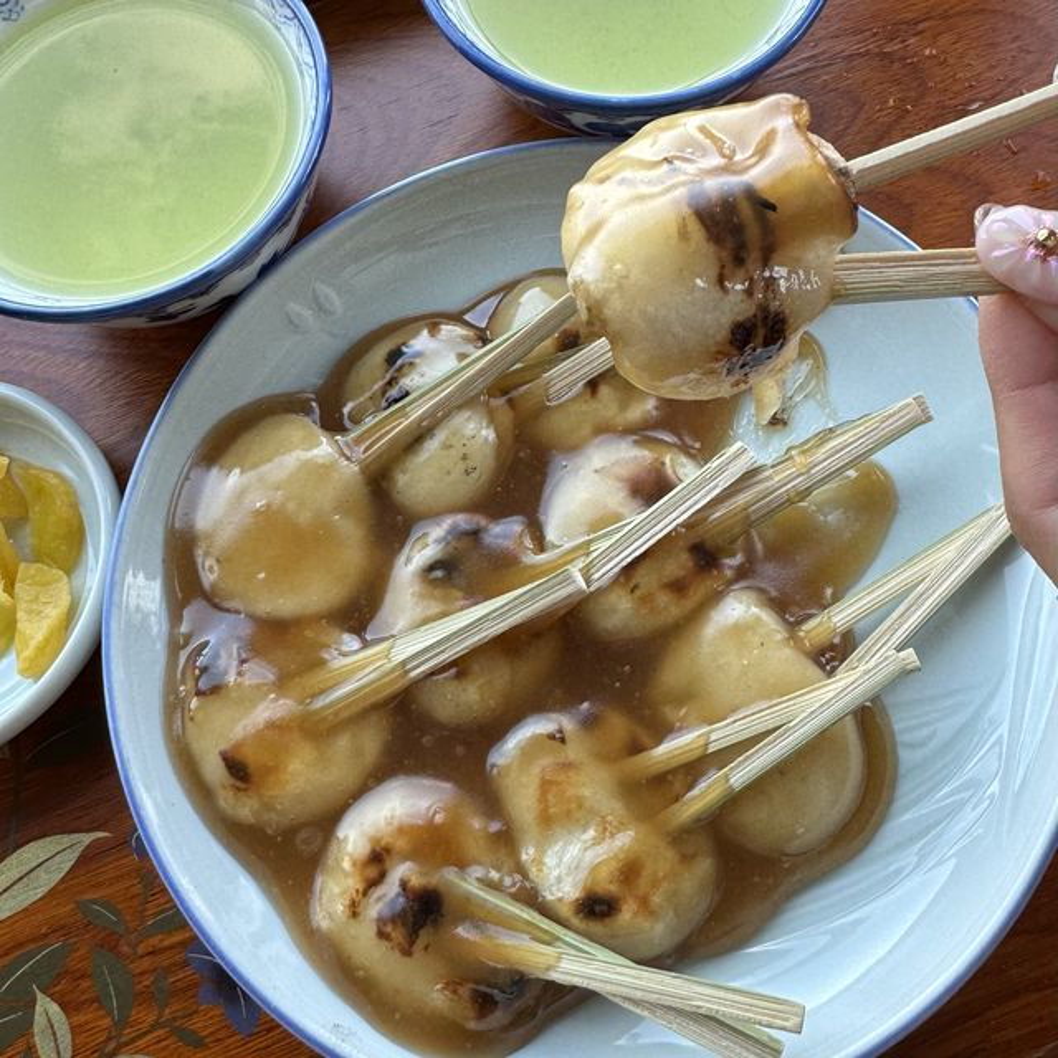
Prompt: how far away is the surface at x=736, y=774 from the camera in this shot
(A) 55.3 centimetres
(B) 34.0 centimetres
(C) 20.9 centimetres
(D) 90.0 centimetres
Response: (B)

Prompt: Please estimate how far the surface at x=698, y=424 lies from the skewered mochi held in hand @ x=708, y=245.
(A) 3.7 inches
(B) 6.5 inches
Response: (A)

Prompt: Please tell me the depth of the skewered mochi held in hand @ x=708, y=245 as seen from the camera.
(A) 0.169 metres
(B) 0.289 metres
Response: (B)

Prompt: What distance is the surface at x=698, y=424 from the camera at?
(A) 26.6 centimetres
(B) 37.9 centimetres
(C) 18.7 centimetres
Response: (B)

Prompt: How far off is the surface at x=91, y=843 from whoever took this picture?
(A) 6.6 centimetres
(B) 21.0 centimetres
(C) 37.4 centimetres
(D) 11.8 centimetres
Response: (C)

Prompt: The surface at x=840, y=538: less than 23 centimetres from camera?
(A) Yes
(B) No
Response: (B)

